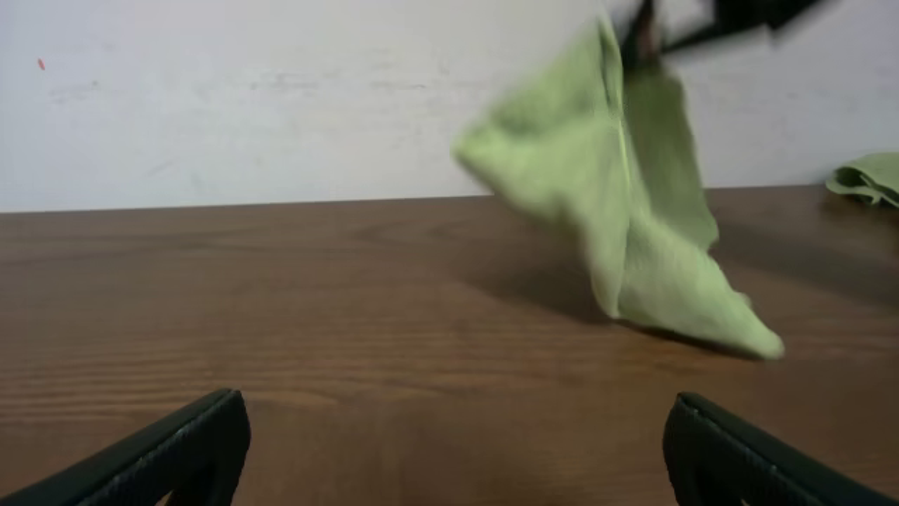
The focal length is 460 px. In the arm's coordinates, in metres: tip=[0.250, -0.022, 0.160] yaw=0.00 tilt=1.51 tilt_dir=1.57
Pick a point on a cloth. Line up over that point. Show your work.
Cloth: pixel (632, 211)
Spot straight below the gripper: below the picture
Gap right in the picture ≈ 0.133 m
Gap up in the picture ≈ 0.238 m
Picture right, in the arm's axes = (cos(yaw), sin(yaw)) = (cos(0.00), sin(0.00)) = (1.000, 0.000)
Picture up, in the arm's axes = (-sin(yaw), cos(yaw)) = (0.000, 1.000)
Move = gap right * picture right + gap up * picture up = 0.133 * (1.000, 0.000) + 0.238 * (0.000, 1.000) = (0.133, 0.238) m
Goal = tip + move = (0.250, -0.022) + (0.133, 0.238) = (0.383, 0.216) m
Distance to move = sqrt(0.133^2 + 0.238^2) = 0.273 m
Lined up to begin with (within 0.02 m)? 0.273 >= 0.02, so no
